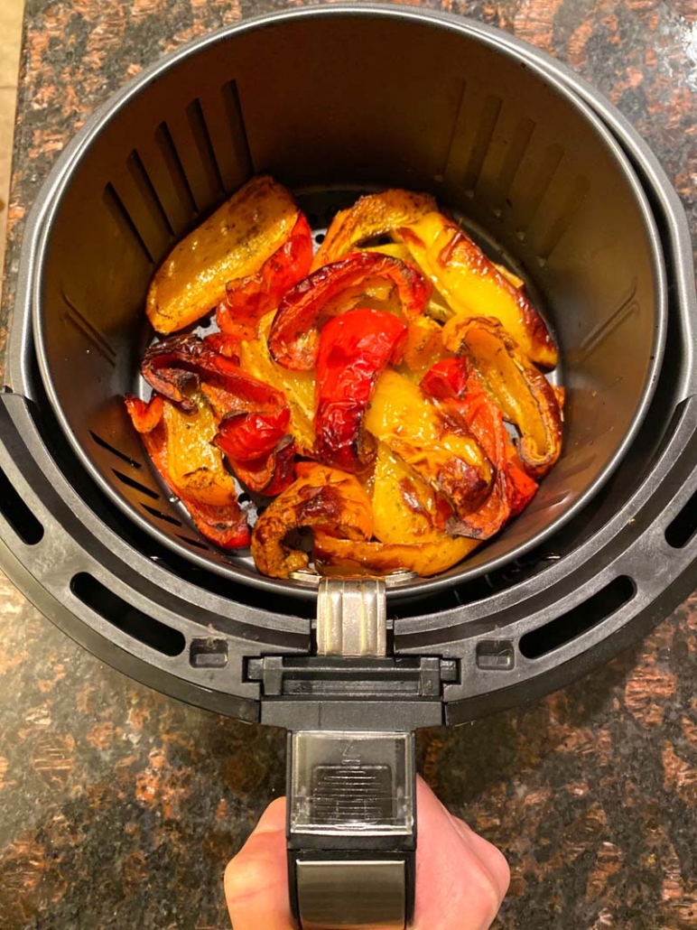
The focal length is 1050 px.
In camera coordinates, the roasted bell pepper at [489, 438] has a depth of 0.369 metres.
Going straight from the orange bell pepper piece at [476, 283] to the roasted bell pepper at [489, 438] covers 0.062 metres.
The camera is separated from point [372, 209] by 0.400 metres.
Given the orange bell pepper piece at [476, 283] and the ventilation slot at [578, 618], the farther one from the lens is the orange bell pepper piece.
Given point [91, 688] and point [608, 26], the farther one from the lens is point [608, 26].
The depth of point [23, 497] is 0.300 metres.
